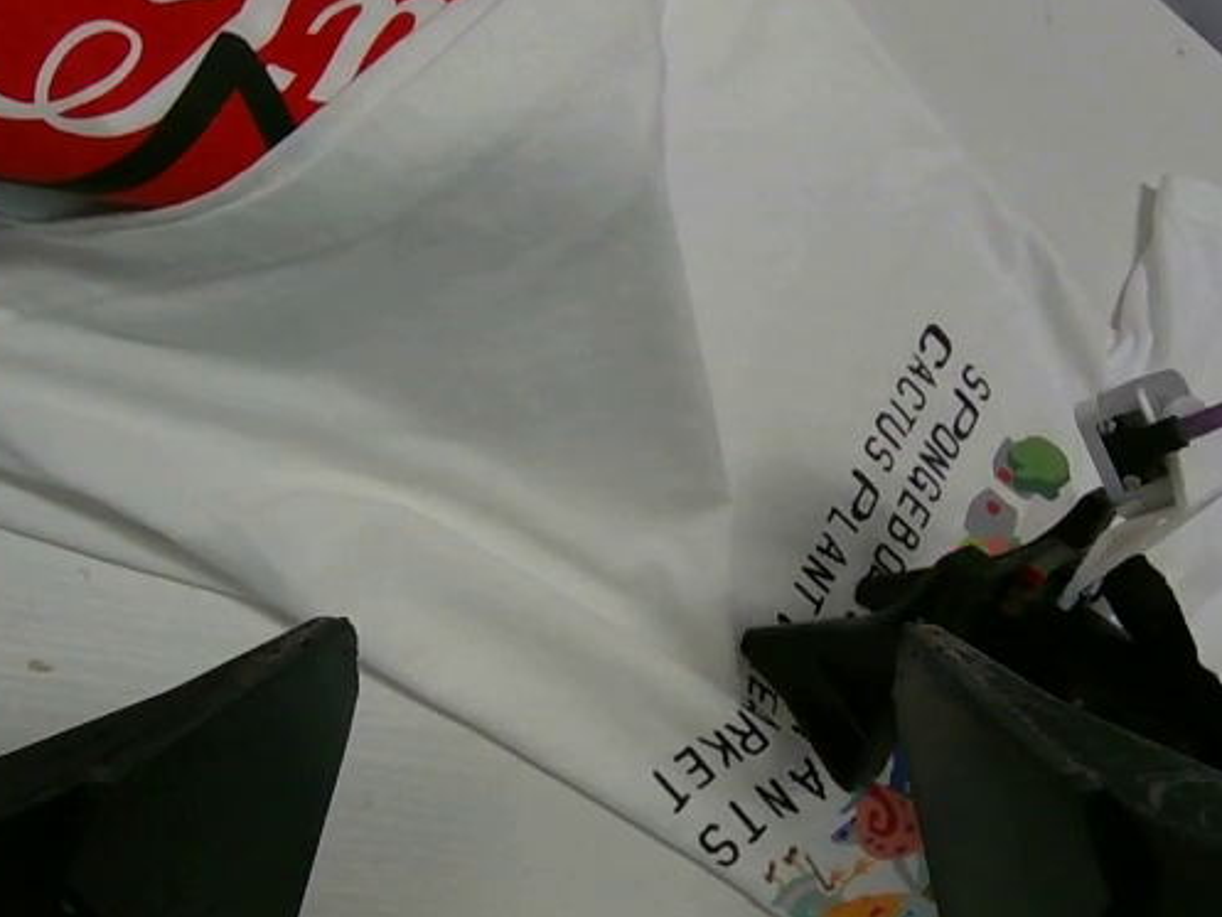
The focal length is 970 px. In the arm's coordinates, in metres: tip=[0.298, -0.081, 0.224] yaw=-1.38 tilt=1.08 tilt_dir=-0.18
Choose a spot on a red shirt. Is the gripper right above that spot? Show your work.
Red shirt: at (109, 35)
Where the gripper would land: (299, 624)
Error right in the image ≈ -0.068 m
Error up in the image ≈ 0.128 m
Image right, in the arm's axes = (cos(yaw), sin(yaw)) = (cos(-1.38), sin(-1.38)) = (0.190, -0.982)
Image up, in the arm's axes = (-sin(yaw), cos(yaw)) = (0.982, 0.190)
Move = error right * image right + error up * image up = -0.068 * (0.190, -0.982) + 0.128 * (0.982, 0.190) = (0.113, 0.091) m
Goal = tip + move = (0.298, -0.081) + (0.113, 0.091) = (0.411, 0.010) m
Length of the move = sqrt(0.113^2 + 0.091^2) = 0.145 m
Lined up (within 0.02 m)? 0.145 >= 0.02, so no
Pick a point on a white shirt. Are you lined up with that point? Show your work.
White shirt: at (502, 355)
Where the gripper would land: (299, 624)
Error right in the image ≈ 0.050 m
Error up in the image ≈ 0.087 m
Image right, in the arm's axes = (cos(yaw), sin(yaw)) = (cos(-1.38), sin(-1.38)) = (0.190, -0.982)
Image up, in the arm's axes = (-sin(yaw), cos(yaw)) = (0.982, 0.190)
Move = error right * image right + error up * image up = 0.050 * (0.190, -0.982) + 0.087 * (0.982, 0.190) = (0.095, -0.033) m
Goal = tip + move = (0.298, -0.081) + (0.095, -0.033) = (0.393, -0.114) m
Length of the move = sqrt(0.095^2 + (-0.033)^2) = 0.101 m
Lined up (within 0.02 m)? 0.101 >= 0.02, so no
